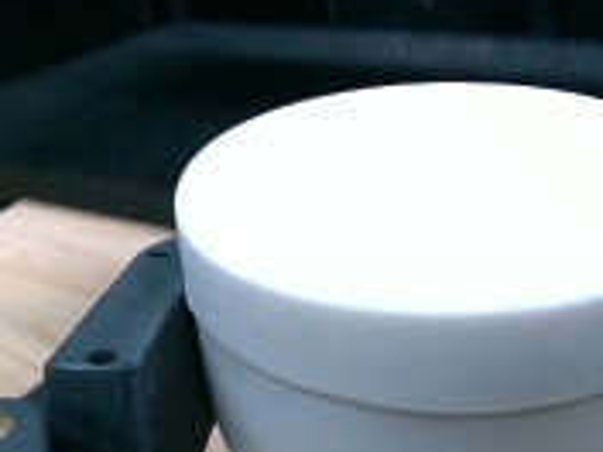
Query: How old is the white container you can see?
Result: I can't tell its age from the photo.
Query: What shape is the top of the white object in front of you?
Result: It is round.
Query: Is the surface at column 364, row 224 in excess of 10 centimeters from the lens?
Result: no
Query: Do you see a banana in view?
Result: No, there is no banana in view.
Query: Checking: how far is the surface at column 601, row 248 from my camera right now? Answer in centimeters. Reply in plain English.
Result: It's roughly 6.4 centimeters from the lens.
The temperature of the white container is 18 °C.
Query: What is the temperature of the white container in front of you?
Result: 18 °C
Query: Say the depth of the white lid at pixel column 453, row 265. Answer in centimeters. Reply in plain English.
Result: About 6.4 centimeters.
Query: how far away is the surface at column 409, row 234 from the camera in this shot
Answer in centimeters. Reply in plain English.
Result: It's roughly 6.9 centimeters from the lens.
